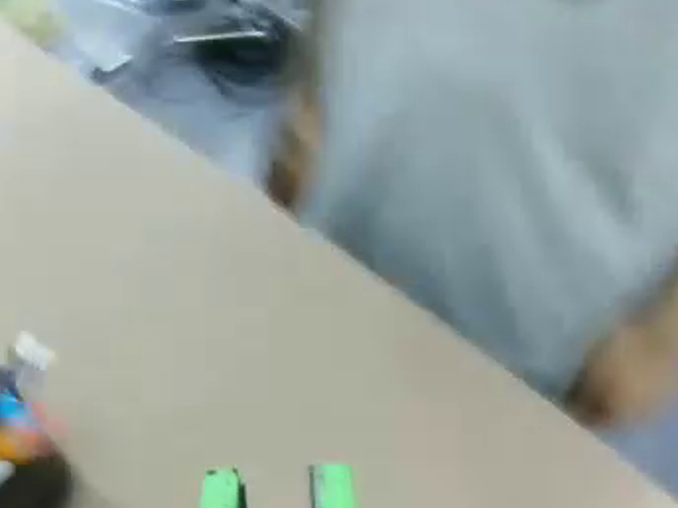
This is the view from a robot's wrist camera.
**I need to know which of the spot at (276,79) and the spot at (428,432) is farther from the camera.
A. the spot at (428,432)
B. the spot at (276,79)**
B

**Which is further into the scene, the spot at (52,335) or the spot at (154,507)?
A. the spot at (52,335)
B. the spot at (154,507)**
A

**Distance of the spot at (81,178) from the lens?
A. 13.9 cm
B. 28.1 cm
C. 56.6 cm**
C

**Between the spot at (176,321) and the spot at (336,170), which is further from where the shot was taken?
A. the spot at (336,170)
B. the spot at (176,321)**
A

